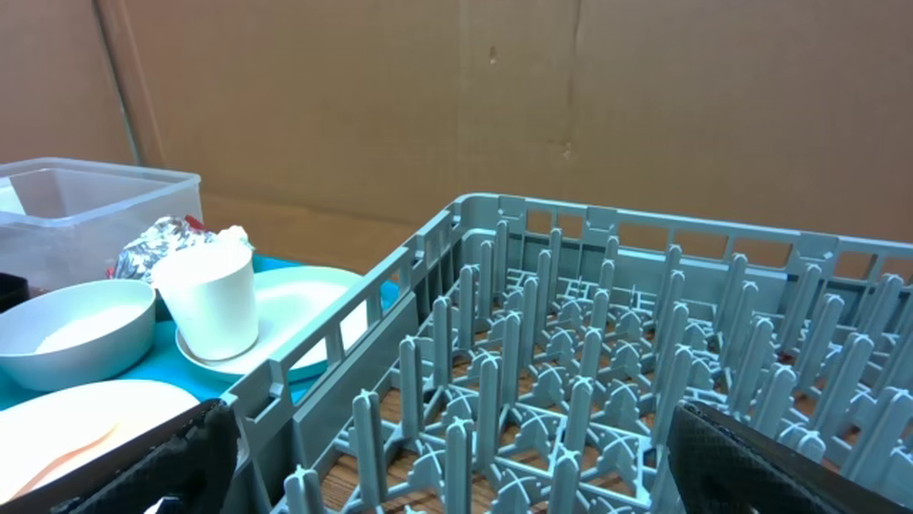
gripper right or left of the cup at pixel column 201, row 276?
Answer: right
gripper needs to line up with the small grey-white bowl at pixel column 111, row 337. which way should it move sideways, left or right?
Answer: left
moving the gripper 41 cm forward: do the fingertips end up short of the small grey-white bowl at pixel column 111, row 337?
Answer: No.
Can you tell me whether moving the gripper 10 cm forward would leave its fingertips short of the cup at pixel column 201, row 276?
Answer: Yes.
